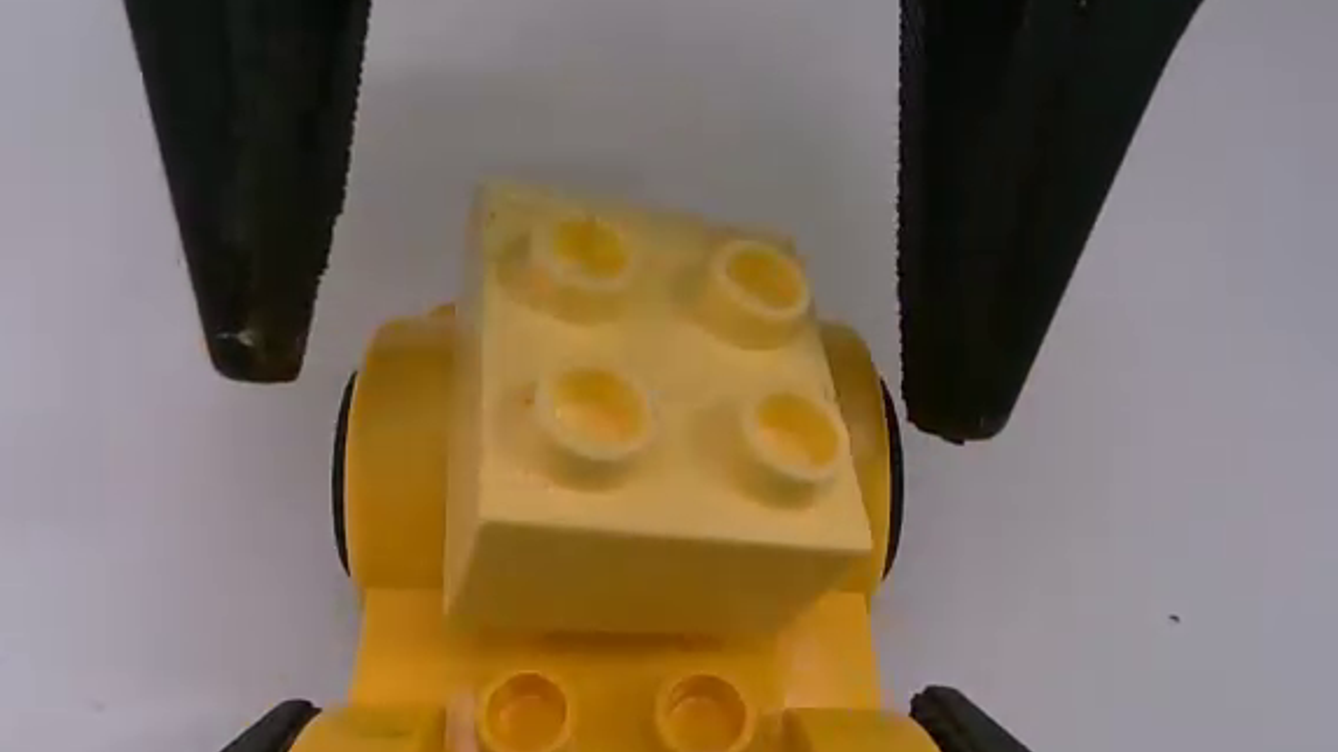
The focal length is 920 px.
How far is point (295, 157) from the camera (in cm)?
8.4
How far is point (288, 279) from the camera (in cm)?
8.4
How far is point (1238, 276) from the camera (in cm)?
15.2
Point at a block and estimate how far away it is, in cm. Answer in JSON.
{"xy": [650, 477], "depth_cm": 7.4}
